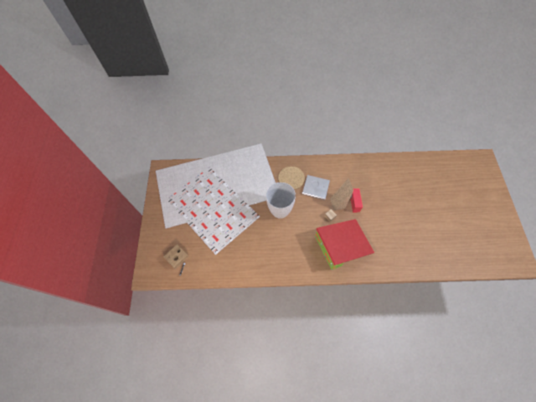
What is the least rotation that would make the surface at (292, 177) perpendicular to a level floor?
90 degrees.

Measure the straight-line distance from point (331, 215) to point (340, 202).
5.8 centimeters.

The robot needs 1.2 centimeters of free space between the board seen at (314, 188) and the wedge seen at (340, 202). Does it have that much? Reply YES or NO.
YES.

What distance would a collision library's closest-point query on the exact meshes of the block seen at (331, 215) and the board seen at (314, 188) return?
5.0 centimeters.

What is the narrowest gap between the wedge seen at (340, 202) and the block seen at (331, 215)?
1.5 centimeters.

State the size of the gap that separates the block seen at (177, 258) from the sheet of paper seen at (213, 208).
7.2 centimeters.

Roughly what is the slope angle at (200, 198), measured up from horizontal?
0 degrees.

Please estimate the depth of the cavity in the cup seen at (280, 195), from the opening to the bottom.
12.6 centimeters.

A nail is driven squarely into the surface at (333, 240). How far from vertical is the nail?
24 degrees.

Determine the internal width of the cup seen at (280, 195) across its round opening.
9.5 centimeters.

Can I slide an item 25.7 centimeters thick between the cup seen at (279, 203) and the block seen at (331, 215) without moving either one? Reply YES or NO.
NO.

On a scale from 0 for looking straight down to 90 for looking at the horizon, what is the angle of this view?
26 degrees.

